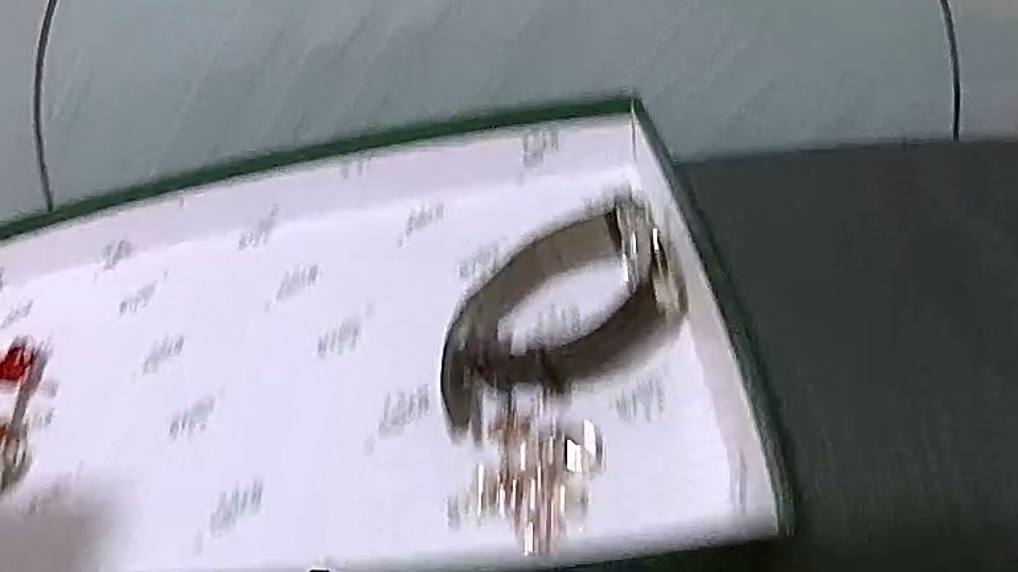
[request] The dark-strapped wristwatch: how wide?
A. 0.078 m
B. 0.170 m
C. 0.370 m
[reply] A
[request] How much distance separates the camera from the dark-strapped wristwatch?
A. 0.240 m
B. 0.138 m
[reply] A
